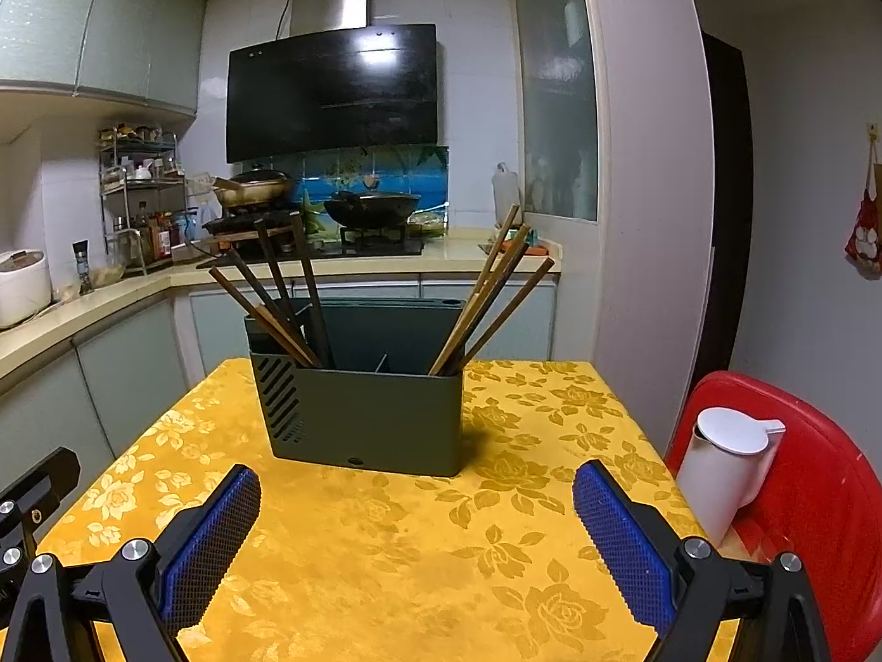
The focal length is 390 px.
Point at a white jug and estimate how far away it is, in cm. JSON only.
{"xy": [731, 451], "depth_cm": 40.5}
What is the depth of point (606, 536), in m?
0.08
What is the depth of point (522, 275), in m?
1.03
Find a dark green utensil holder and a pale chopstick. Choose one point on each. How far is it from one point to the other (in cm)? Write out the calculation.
Dark green utensil holder: pixel (372, 414), depth ≈ 36.4 cm
Pale chopstick: pixel (548, 262), depth ≈ 27.4 cm
Gap in the image plane ≈ 18.7 cm
Depth gap = 36.4 − 27.4 = 9.0 cm
Straight-line distance = √(gap in the image plane² + depth gap²) = √(18.7² + 9.0²) = 20.8 cm
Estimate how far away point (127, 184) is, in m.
1.02
